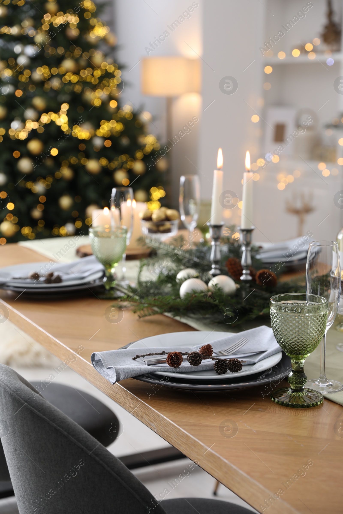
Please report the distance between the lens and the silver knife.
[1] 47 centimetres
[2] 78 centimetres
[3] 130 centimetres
[3]
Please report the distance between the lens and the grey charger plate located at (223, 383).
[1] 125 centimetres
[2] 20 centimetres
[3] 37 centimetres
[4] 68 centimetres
[1]
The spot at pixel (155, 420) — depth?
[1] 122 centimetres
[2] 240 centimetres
[1]
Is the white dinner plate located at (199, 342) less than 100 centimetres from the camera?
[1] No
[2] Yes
[1]
